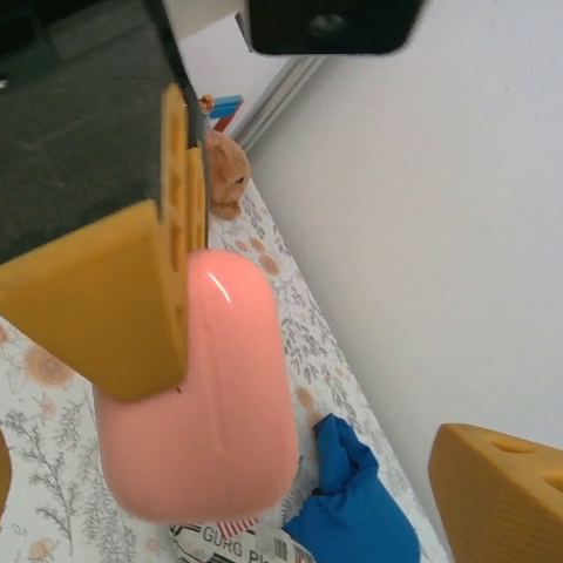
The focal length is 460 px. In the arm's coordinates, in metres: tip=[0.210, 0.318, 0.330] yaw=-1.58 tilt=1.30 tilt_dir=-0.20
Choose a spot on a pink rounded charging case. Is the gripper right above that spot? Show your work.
Pink rounded charging case: pixel (205, 400)
Spot straight below the gripper: (216, 451)
Offset right in the picture ≈ -0.005 m
Offset up in the picture ≈ 0.009 m
Picture right, in the arm's axes = (cos(yaw), sin(yaw)) = (cos(-1.58), sin(-1.58)) = (-0.009, -1.000)
Picture up, in the arm's axes = (-sin(yaw), cos(yaw)) = (1.000, -0.009)
Move = offset right · picture right + offset up · picture up = -0.005 · (-0.009, -1.000) + 0.009 · (1.000, -0.009) = (0.009, 0.005) m
Target = tip + move = (0.210, 0.318) + (0.009, 0.005) = (0.219, 0.323) m
Length of the move = √(0.009² + 0.005²) = 0.010 m
Lined up (within 0.02 m)? 0.010 < 0.02, so yes
